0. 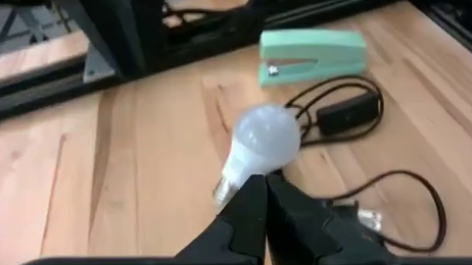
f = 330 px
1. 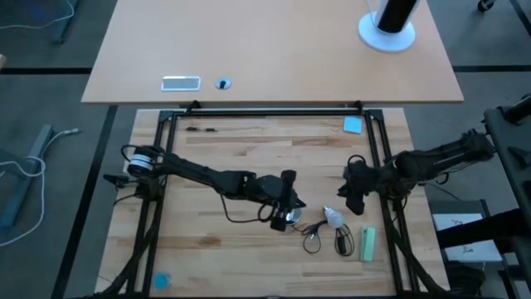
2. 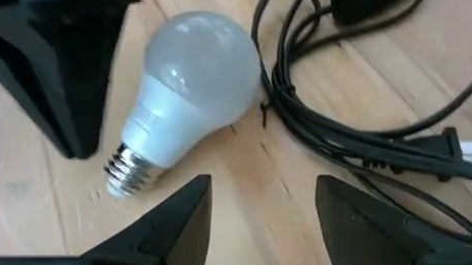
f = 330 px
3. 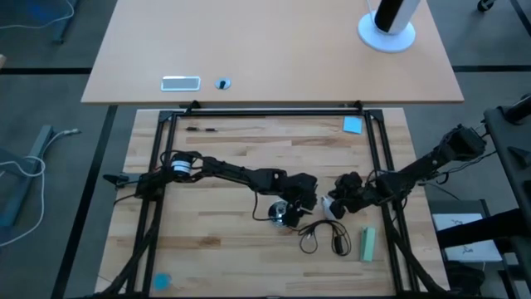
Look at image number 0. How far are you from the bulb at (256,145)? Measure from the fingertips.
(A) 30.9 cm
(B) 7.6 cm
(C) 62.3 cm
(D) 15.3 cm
(D) 15.3 cm
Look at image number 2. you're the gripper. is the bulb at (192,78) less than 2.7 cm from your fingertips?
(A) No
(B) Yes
(A) No
